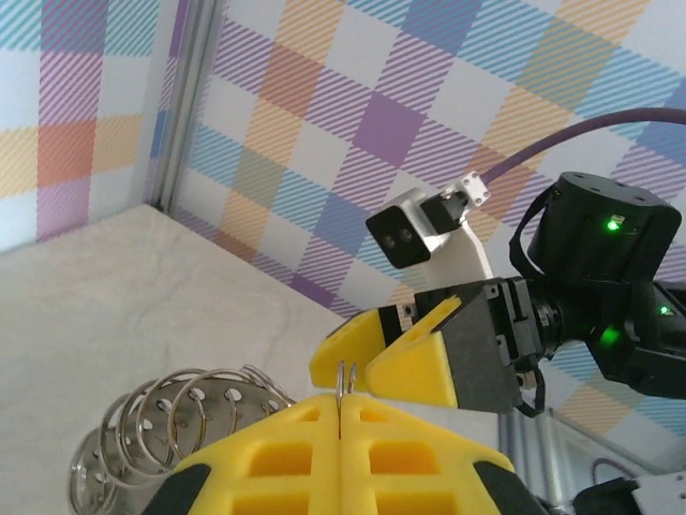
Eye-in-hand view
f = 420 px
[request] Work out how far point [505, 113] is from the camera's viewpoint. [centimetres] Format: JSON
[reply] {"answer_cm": 58.8}
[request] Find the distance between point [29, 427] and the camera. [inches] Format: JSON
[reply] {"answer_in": 15.2}
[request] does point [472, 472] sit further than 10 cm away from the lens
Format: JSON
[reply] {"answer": false}
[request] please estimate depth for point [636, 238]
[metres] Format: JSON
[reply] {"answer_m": 0.247}
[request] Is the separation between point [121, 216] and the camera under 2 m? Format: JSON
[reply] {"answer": true}
